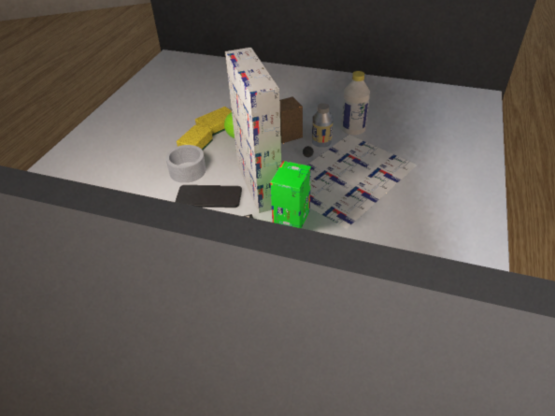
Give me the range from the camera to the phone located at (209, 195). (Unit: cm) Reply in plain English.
It's about 109.4 cm away.
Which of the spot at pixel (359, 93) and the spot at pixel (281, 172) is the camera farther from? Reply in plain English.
Probably the spot at pixel (359, 93).
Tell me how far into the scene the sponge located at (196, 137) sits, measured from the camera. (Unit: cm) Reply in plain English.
Estimated at 122.0 cm.
